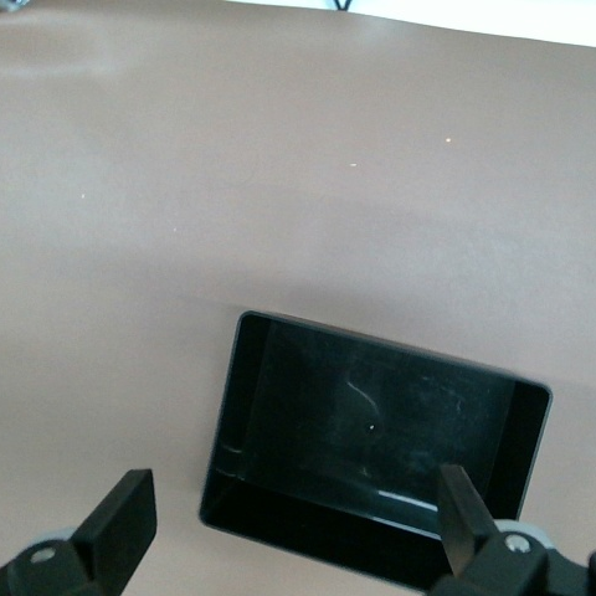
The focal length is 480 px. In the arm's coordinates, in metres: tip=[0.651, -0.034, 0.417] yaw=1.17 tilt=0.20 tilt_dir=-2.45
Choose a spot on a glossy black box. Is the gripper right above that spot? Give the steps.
Glossy black box: pixel (340, 425)
Spot straight below the gripper: (377, 343)
Offset right in the picture ≈ -0.049 m
Offset up in the picture ≈ -0.105 m
Picture right, in the arm's axes = (cos(yaw), sin(yaw)) = (cos(1.17), sin(1.17)) = (0.390, 0.921)
Picture up, in the arm's axes = (-sin(yaw), cos(yaw)) = (-0.921, 0.390)
Move = offset right × picture right + offset up × picture up = -0.049 × (0.390, 0.921) + (-0.105) × (-0.921, 0.390) = (0.078, -0.086) m
Goal = tip + move = (0.651, -0.034) + (0.078, -0.086) = (0.729, -0.120) m
Length of the move = √(0.078² + (-0.086)²) = 0.116 m
Lined up (within 0.02 m)? 0.116 ≥ 0.02, so no
